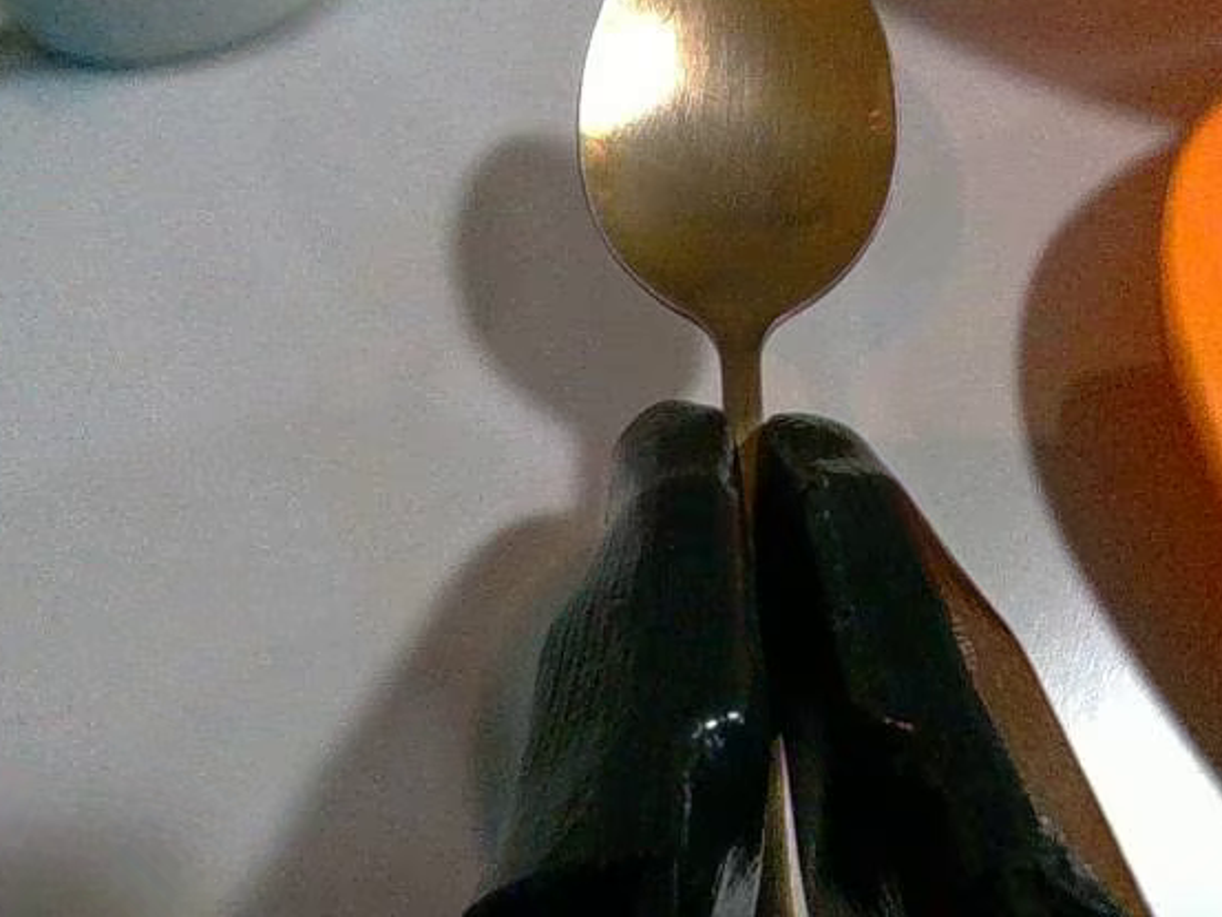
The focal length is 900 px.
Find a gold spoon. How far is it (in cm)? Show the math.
Pixel: (736, 91)
Endpoints: (580, 107), (867, 235)
Size in pixels = sqrt((867 - 580)^2 + (235 - 107)^2) = 314 px
True size: about 4.1 cm
Depth = focal length * true size / size in pixels = 900 * 4.1 / 314 = 11.8 cm
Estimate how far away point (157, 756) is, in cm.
9.8
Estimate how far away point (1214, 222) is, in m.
0.124
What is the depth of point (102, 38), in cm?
14.8
